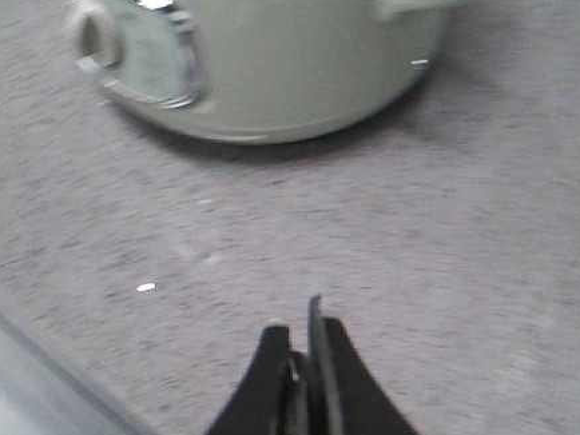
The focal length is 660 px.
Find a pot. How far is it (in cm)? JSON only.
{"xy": [226, 46], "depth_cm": 33.2}
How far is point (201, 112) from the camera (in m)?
0.371
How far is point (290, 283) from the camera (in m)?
0.361
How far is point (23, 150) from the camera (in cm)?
41.8
